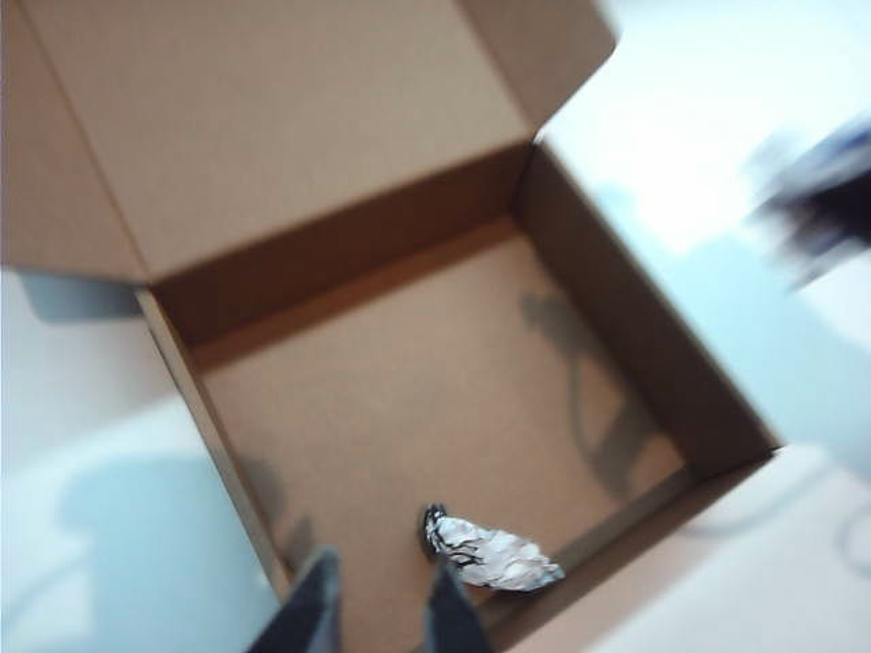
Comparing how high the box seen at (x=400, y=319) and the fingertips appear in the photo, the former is higher.
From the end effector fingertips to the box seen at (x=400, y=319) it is 23.9 centimeters.
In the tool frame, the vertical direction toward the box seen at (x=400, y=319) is down.
